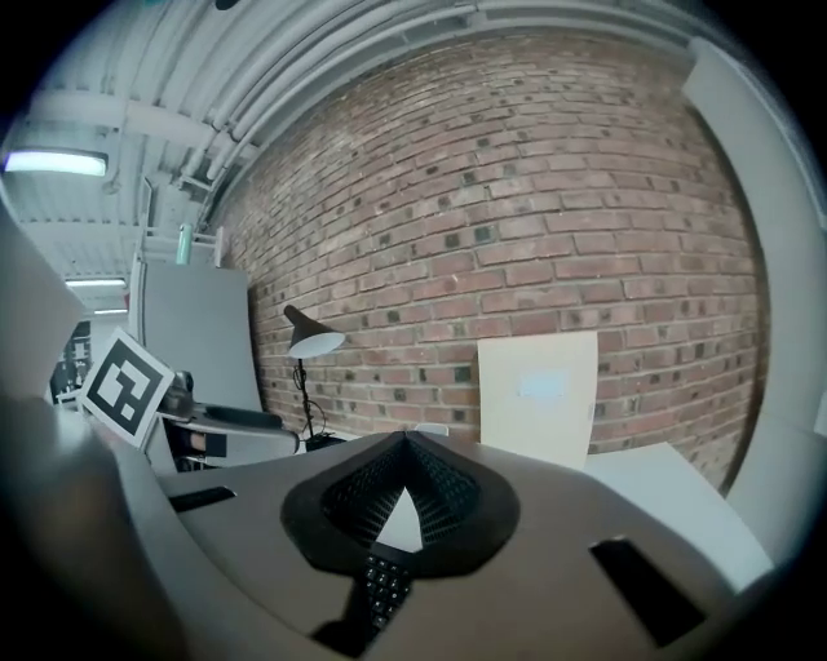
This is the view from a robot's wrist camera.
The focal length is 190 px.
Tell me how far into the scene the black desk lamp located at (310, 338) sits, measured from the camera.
It's roughly 39.3 centimetres from the lens.
